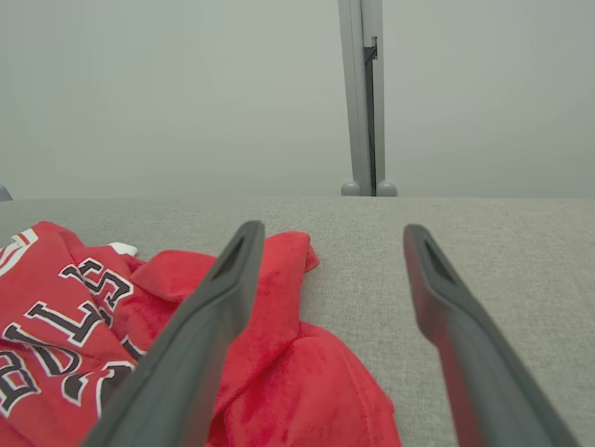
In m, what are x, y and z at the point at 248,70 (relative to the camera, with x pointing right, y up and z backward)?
(-0.087, 0.271, -0.630)

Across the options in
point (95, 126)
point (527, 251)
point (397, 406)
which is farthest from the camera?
point (95, 126)

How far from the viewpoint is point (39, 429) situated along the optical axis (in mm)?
183

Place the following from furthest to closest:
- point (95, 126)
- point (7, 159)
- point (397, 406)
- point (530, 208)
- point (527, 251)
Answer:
1. point (7, 159)
2. point (95, 126)
3. point (530, 208)
4. point (527, 251)
5. point (397, 406)

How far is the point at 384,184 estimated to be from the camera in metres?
0.68

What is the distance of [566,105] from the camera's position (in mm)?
503

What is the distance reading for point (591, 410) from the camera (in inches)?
6.25

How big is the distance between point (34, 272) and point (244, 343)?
0.653 ft

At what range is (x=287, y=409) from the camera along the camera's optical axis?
16.1cm

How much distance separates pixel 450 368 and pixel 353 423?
0.362ft

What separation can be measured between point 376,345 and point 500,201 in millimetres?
237

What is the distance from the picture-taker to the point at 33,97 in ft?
2.65

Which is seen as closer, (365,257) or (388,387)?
(388,387)

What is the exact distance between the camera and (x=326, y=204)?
0.39 meters

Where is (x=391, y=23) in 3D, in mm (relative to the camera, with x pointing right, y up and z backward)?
(144, 309, -522)

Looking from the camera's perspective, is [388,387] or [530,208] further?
[530,208]

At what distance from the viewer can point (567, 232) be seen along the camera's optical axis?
28.2 centimetres

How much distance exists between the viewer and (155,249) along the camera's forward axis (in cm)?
34.6

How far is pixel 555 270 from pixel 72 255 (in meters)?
0.36

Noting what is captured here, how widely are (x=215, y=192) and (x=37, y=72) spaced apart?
437 millimetres

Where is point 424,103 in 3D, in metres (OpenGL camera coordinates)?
(0.214, 0.203, -0.572)

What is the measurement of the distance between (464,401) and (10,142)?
113.5 centimetres
